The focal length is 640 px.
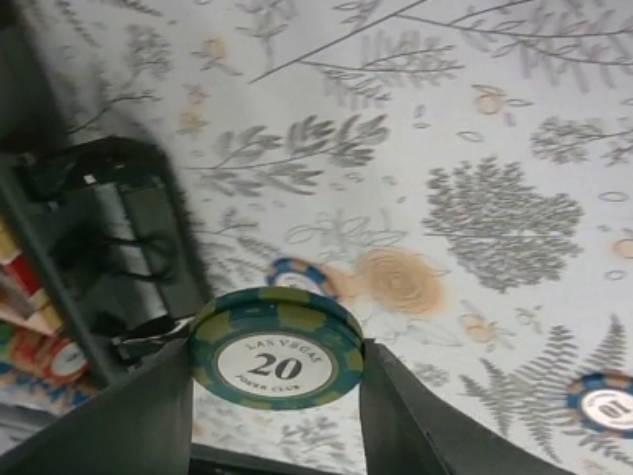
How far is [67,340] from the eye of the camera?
37.3 cm

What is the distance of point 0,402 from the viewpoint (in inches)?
29.58

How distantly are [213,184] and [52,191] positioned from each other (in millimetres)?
74

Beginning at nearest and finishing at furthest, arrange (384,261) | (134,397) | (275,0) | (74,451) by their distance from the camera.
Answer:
(74,451)
(134,397)
(275,0)
(384,261)

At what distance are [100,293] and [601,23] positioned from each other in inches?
10.85

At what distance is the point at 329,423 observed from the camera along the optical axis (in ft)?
1.319

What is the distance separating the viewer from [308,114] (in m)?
0.254

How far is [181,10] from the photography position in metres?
0.249

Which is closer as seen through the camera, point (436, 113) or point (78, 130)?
point (436, 113)

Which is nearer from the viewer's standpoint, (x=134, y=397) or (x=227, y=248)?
(x=134, y=397)

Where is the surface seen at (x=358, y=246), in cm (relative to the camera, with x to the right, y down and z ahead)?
(1.9, 0.4, 28.8)

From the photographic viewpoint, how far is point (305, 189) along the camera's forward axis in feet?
0.919

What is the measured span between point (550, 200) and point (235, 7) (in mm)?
133

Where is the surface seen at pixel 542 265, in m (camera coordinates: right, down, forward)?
(0.087, 0.011, 0.250)

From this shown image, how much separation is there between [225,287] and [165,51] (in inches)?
5.46

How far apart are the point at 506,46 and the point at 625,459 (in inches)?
8.22

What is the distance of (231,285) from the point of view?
35.2cm

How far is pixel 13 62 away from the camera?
0.922ft

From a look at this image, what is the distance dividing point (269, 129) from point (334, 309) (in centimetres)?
14.7

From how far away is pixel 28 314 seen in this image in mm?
338

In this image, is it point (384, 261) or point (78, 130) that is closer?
point (384, 261)

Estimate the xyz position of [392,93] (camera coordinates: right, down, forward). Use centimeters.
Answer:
(2.7, -5.1, 23.1)

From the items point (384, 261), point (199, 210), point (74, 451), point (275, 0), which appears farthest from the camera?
point (199, 210)
